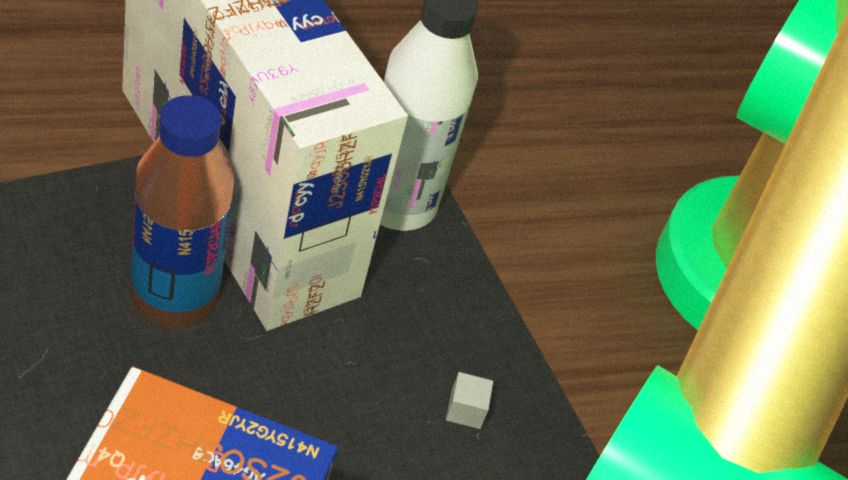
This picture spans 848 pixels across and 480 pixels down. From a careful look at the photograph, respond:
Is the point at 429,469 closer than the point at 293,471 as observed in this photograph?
No

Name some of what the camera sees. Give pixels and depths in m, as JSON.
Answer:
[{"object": "box", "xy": [278, 137], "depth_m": 0.708}]

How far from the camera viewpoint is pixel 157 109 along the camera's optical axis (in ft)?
2.807

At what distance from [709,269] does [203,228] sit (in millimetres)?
315

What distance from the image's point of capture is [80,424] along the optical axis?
74.8 centimetres

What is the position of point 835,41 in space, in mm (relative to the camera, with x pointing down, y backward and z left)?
(-90, -640, -187)

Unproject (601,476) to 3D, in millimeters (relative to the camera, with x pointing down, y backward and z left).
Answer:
(103, -613, -77)

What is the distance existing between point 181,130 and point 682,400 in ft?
0.903

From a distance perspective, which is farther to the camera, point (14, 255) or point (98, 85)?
point (98, 85)

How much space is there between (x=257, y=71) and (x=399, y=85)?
0.103 meters

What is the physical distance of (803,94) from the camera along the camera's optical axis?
73.9 centimetres

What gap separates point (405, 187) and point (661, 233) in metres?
0.176

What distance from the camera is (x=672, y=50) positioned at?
103.4cm

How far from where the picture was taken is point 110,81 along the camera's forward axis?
0.909m

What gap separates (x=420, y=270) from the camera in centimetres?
85.8

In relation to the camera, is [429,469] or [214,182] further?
[429,469]

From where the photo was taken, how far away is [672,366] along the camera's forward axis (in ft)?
2.787

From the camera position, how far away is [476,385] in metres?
0.788
